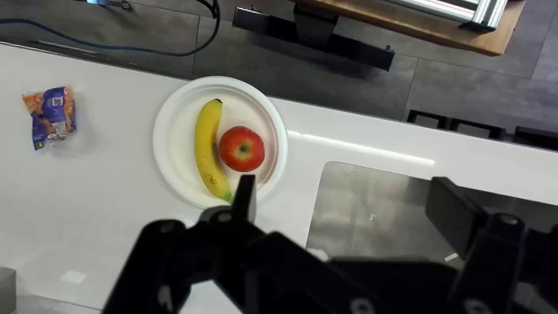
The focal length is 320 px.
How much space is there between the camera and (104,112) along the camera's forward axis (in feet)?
1.819

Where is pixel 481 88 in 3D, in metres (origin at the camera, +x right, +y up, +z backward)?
(0.780, 0.272, -1.252)

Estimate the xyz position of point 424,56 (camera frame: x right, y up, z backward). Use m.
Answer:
(0.556, 0.395, -1.241)

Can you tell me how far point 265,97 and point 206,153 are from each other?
131 millimetres

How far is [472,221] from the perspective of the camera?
0.409 ft

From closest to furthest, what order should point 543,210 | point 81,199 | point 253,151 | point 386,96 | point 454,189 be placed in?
1. point 454,189
2. point 253,151
3. point 543,210
4. point 81,199
5. point 386,96

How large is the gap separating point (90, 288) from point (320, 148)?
0.528 m

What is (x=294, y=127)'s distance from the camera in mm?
533

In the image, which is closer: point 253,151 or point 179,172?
point 253,151

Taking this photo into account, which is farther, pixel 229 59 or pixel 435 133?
pixel 229 59

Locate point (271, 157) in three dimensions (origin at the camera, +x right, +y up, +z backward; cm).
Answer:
(-1.6, 0.1, -53.7)

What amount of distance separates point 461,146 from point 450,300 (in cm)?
51.7

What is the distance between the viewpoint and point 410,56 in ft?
4.085

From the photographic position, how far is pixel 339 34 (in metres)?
1.248

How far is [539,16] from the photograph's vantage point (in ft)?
3.884

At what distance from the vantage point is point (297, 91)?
1.301 m

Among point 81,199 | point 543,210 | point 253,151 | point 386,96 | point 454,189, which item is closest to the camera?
point 454,189

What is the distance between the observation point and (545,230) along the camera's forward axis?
534 millimetres

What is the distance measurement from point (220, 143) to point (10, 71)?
1.309ft

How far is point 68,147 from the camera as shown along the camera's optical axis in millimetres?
572

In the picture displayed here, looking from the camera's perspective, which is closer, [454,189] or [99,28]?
[454,189]

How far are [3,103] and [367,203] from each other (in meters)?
0.661

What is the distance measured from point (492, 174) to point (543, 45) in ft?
3.393
